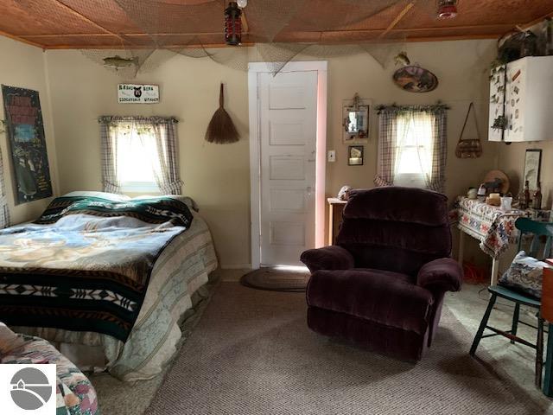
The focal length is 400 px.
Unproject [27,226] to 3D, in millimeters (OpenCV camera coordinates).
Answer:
(-2190, 163, 3539)

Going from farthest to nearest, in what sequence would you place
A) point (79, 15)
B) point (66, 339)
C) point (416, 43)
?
point (416, 43) > point (79, 15) > point (66, 339)

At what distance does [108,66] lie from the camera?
3.97m

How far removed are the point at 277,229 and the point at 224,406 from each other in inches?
92.2

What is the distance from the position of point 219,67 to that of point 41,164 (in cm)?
205

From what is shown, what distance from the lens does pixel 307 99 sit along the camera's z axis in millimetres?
4047

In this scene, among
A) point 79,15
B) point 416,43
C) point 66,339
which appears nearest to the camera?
point 66,339

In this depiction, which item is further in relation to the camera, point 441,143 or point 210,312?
point 441,143

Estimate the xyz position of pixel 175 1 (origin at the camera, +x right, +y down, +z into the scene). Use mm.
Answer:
(-656, -1343, 2625)

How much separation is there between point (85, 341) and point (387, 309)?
1.81 metres

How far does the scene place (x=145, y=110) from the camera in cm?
420

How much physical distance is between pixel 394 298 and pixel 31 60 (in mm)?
4001

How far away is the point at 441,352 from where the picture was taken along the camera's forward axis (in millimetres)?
2650

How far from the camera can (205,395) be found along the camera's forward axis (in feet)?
7.27

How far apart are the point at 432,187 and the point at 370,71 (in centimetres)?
131

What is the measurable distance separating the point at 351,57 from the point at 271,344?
282cm

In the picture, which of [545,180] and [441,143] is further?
[441,143]

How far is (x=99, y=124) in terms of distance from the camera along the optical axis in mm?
4203

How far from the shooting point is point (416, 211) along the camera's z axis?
2.99 metres

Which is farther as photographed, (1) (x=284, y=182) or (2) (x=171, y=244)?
(1) (x=284, y=182)

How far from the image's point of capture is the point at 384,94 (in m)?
4.02

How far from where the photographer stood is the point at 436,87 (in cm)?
396

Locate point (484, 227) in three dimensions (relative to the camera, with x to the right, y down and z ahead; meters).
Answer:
(1.72, 0.17, 3.34)
